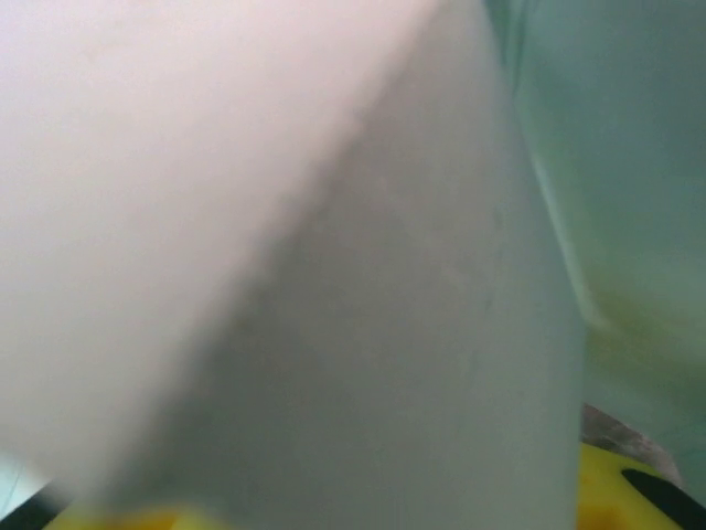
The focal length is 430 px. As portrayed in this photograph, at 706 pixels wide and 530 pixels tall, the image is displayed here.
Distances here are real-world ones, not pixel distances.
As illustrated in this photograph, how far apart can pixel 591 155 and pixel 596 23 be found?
0.141 feet

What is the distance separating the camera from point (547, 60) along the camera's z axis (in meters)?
0.13

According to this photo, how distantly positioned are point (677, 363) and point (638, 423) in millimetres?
18

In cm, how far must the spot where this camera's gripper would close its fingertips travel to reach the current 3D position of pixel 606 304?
7.0

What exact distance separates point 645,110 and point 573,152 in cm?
2.1

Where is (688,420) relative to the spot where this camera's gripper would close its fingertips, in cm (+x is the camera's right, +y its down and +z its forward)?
(7.6, 0.1, 0.5)

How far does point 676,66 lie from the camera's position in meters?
0.12

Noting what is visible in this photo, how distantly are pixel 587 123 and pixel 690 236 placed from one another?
4.0cm

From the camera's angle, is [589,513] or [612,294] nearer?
[589,513]

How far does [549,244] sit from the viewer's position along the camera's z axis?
0.387ft

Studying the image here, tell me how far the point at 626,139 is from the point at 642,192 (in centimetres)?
1.6

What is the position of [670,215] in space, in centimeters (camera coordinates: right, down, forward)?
(7.9, -1.2, 10.9)

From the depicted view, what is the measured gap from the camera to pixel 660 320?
4.13 inches

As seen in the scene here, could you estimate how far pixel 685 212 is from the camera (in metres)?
0.11

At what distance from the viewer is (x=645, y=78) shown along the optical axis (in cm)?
11.8

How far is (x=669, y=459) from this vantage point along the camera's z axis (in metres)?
0.10

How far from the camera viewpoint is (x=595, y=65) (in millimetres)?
124

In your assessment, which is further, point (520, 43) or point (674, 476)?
point (520, 43)

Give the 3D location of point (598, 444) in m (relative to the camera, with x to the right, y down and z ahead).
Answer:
(0.057, 0.044, 0.102)

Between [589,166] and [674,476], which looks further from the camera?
[589,166]

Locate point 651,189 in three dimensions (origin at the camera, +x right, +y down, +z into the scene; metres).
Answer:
(0.076, -0.019, 0.111)

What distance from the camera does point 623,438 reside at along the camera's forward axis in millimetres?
101

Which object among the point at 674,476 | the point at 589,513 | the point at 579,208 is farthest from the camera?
the point at 579,208

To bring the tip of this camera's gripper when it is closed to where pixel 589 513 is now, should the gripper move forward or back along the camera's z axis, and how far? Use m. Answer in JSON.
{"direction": "back", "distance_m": 0.035}

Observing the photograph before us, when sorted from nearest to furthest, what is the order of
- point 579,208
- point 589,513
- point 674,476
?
point 589,513 < point 674,476 < point 579,208
